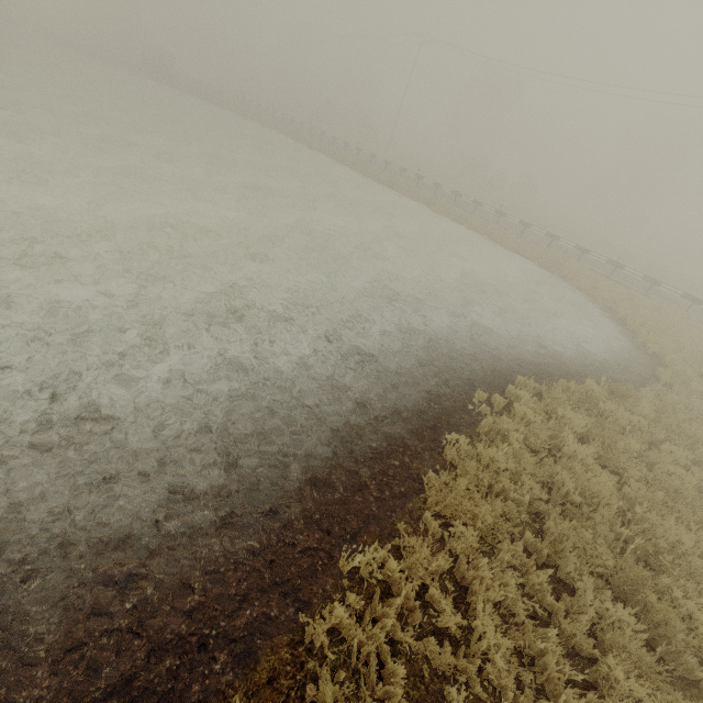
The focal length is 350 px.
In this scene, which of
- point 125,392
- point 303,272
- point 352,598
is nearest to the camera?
point 352,598

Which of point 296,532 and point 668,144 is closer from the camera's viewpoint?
point 296,532

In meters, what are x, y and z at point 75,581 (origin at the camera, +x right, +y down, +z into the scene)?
(-2.73, 2.27, 3.47)

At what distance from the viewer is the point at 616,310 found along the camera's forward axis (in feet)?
50.8

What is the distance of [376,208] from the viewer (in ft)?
71.4

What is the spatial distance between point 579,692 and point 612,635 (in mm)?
926

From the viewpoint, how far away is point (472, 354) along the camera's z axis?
9438 mm

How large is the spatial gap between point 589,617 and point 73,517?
611 centimetres

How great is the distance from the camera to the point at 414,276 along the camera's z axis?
1347cm

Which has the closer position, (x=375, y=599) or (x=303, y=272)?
(x=375, y=599)

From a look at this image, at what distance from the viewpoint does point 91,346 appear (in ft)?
20.3

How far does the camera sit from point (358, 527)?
15.3ft

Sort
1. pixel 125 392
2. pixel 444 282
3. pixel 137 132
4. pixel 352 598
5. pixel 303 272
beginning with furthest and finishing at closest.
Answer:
1. pixel 137 132
2. pixel 444 282
3. pixel 303 272
4. pixel 125 392
5. pixel 352 598

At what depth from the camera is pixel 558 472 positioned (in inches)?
247

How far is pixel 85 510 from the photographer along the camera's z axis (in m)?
4.01

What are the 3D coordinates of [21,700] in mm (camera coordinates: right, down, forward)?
(-2615, 2763, 2785)

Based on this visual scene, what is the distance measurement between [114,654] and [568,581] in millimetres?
5399

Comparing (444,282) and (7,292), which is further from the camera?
(444,282)

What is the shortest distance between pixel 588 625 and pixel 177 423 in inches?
230

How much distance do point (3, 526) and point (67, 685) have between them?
1.78 meters
